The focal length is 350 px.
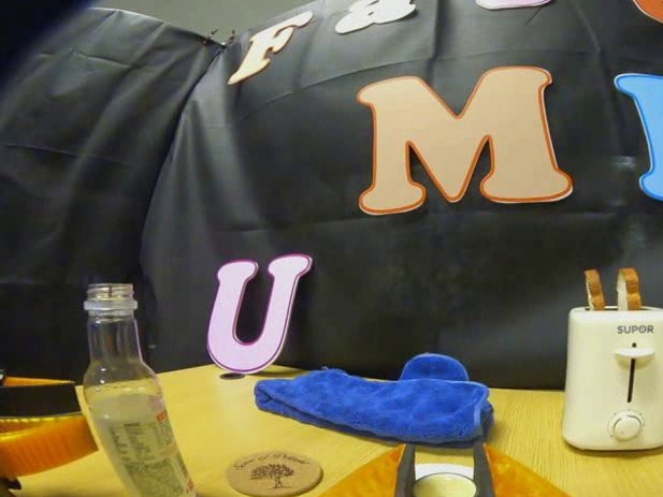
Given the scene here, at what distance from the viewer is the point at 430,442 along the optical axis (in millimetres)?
293

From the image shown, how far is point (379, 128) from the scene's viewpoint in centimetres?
66.8

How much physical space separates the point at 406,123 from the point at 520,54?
30.4 centimetres

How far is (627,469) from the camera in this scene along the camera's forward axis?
0.519 feet

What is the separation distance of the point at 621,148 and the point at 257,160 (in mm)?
821

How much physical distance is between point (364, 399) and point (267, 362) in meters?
0.35

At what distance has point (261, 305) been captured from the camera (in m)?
0.81

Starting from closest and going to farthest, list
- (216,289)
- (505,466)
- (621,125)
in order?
(505,466)
(621,125)
(216,289)

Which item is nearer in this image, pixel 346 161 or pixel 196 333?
pixel 346 161

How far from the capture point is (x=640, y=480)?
0.13 meters

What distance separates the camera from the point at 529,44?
533mm

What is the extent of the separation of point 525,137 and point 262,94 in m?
0.76

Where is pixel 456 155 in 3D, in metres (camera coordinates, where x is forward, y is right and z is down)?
(0.575, 0.211, -0.198)

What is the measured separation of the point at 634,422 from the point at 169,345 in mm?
1196

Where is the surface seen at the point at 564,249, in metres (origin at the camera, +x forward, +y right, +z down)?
(0.462, 0.368, -0.009)

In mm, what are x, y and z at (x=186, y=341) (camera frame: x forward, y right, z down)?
(971, -467, 291)

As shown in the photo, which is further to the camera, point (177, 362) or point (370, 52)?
point (177, 362)

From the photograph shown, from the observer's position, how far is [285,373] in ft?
2.38

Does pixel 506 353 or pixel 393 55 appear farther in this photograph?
pixel 393 55

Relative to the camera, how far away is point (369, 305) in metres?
0.67

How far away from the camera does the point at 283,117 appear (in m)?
0.85

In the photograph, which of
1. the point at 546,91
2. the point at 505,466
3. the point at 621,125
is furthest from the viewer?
the point at 546,91

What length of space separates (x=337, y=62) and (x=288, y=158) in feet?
1.03
